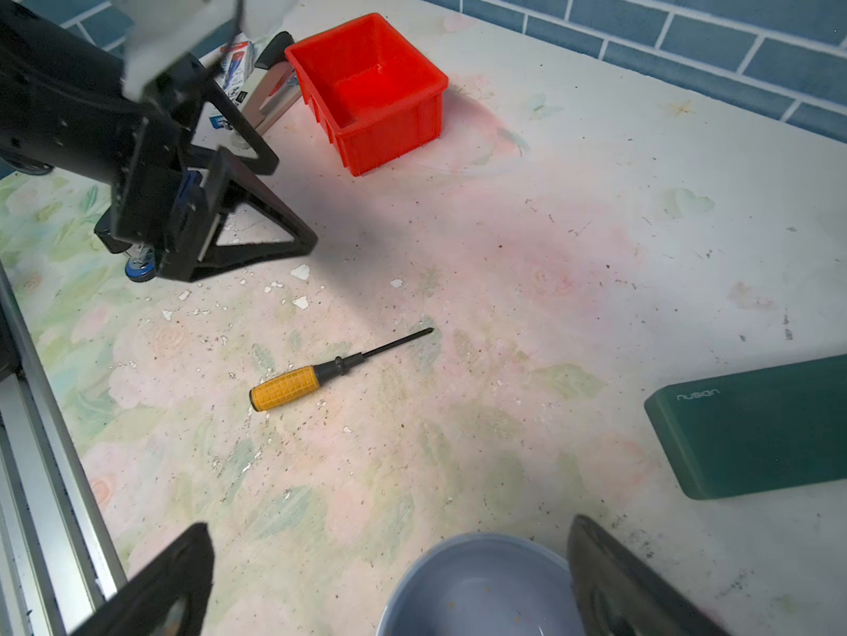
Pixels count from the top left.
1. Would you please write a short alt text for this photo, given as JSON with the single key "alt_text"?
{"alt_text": "A robot gripper over a worn, floral-patterned tabletop with a screwdriver, a red bin, a green box and a round bowl-like container."}
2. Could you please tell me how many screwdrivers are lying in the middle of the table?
There is one screwdriver in the middle of the table.
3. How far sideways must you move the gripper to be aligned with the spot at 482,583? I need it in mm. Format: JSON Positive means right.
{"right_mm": 63}
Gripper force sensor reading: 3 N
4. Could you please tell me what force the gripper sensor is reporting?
The gripper force sensor is reporting 3 N.
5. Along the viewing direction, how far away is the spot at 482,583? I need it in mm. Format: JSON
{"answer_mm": 218}
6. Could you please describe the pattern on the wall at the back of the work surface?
Blue bricks with pale lines
